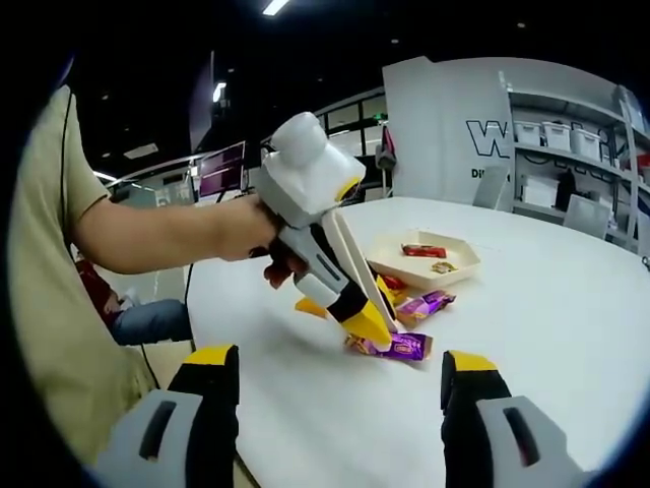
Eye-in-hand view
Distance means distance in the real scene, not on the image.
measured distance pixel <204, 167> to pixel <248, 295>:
38.0 inches
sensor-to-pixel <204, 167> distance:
35.9 inches
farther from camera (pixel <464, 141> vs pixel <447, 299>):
pixel <464, 141>
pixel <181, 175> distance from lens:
166.3 inches
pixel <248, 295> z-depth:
12.9 inches
